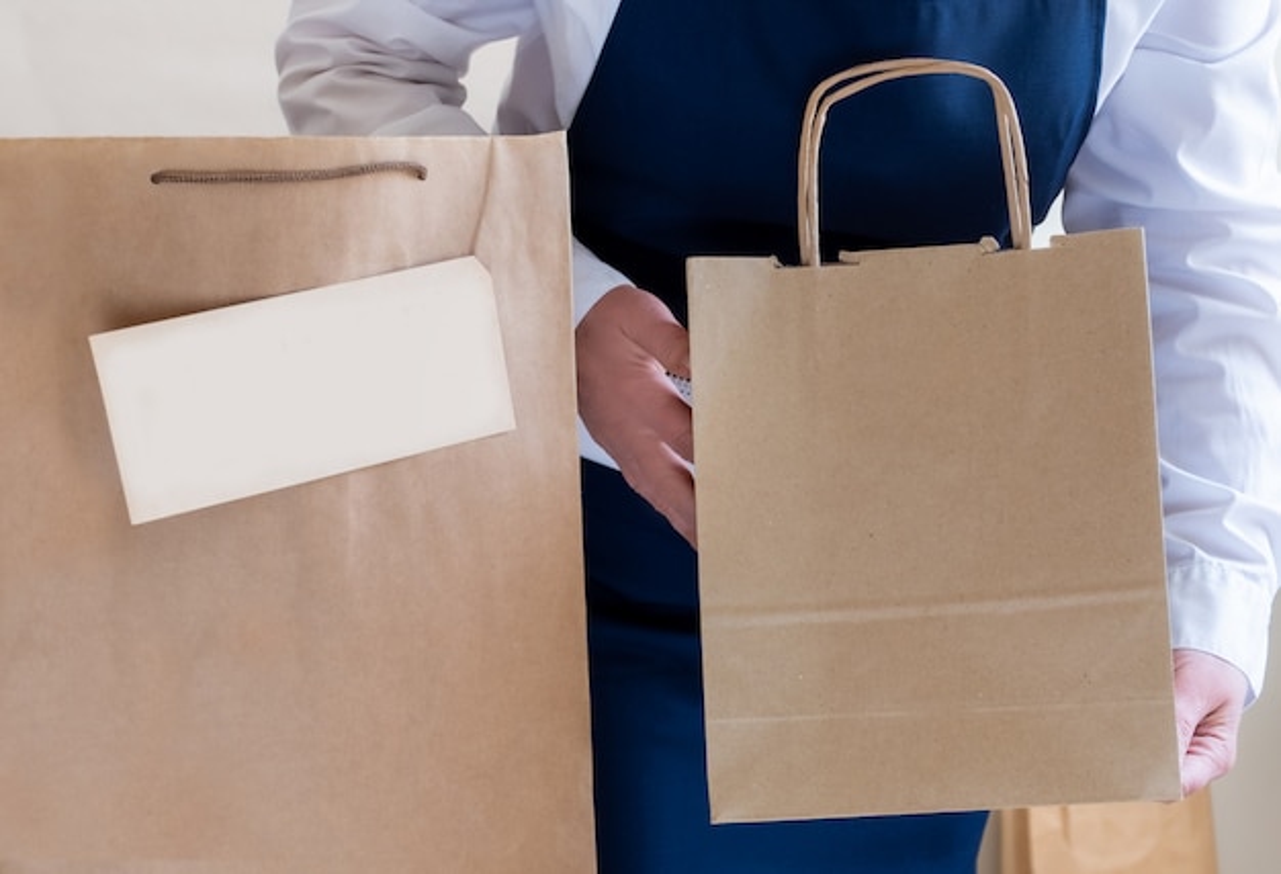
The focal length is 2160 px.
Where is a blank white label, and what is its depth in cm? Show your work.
Position in the image: (303, 385)
Opposite edges: (111, 430), (500, 340)
Apparent size = √((500 - 111)² + (430 - 340)²) = 399 px
Physical size ≈ 15.8 cm
Distance from the camera = focal length × physical size / apparent size = 2160 × 15.8 / 399 = 85.5 cm
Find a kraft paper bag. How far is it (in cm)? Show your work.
Position in the image: (928, 516)
Opposite edges: (909, 62), (940, 805)
Apparent size = √((940 - 909)² + (805 - 62)²) = 744 px
Physical size ≈ 28.8 cm
Distance from the camera = focal length × physical size / apparent size = 2160 × 28.8 / 744 = 83.6 cm
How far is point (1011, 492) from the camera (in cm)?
83.5
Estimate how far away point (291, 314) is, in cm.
84.8
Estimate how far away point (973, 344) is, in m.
0.829
